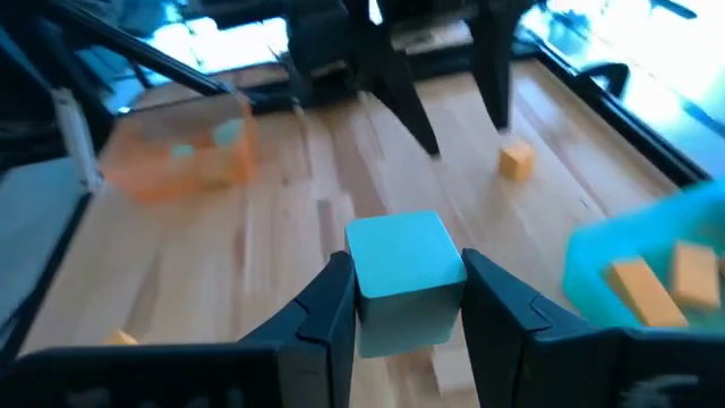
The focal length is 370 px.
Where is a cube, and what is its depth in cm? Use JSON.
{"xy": [406, 258], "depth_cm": 9.6}
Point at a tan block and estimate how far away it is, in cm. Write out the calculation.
Position in the image: (693, 272)
Opposite edges: (695, 245), (695, 307)
Size in pixels = 307 − 245 = 62 px
Actual size ≈ 5.7 cm
Depth = focal length × actual size ÷ size in pixels = 370 × 5.7 ÷ 62 = 34.0 cm
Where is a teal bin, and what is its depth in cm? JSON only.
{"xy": [685, 217], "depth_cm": 36.4}
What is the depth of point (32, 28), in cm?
45.7
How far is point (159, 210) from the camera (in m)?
0.483
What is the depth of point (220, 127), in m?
0.515
